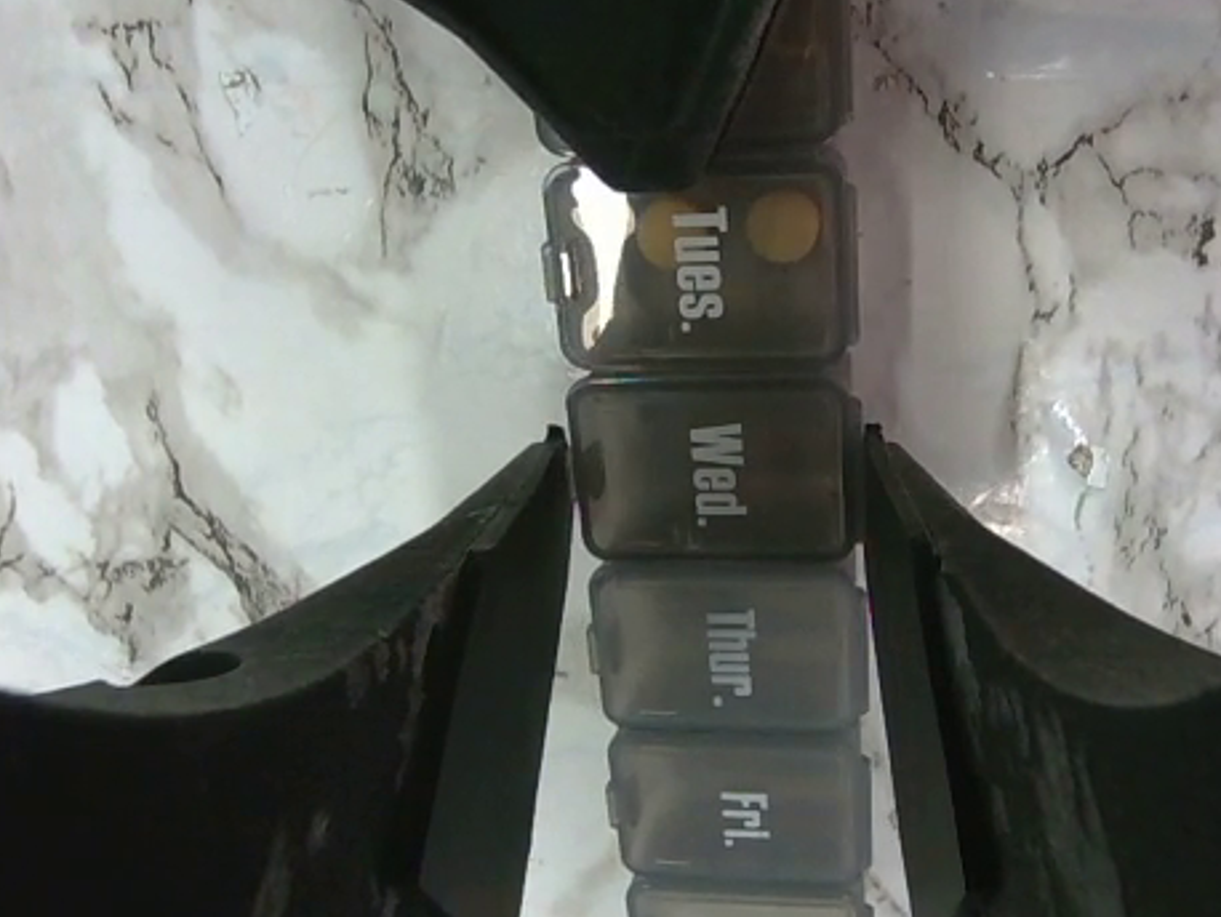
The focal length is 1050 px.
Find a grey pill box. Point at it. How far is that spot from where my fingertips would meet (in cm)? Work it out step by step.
Where the fingertips would meet: at (716, 469), depth ≈ 14.9 cm
Grey pill box: at (707, 806), depth ≈ 15.5 cm
Forward = object depth - fingertip depth = 15.5 - 14.9 = 0.6 cm
Right of the fingertips ≈ -0.2 cm
Down from the fingertips ≈ 5.1 cm
Total distance = sqrt(forward^2 + right^2 + down^2) = sqrt(0.6^2 + (-0.2)^2 + 5.1^2) = 5.1 cm
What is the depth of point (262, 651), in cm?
7.8
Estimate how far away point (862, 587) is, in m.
0.15
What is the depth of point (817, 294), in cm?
13.2
